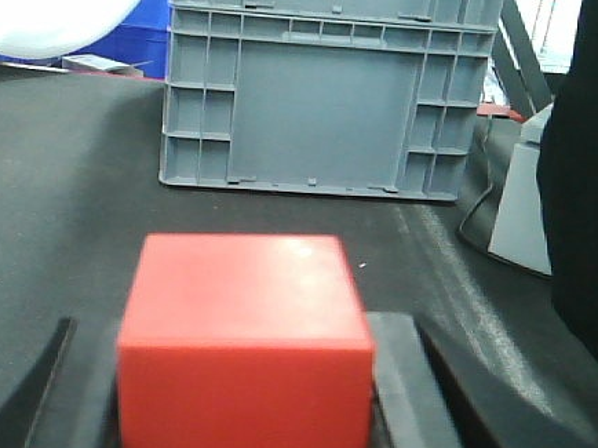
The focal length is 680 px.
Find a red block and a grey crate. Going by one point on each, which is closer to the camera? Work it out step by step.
Red block: pixel (245, 418), depth ≈ 8.7 cm
Grey crate: pixel (331, 46), depth ≈ 82.7 cm
Depths: 8.7 < 82.7
Closer: red block
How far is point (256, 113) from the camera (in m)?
0.859
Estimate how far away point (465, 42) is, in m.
0.835
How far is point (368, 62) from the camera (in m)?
0.842
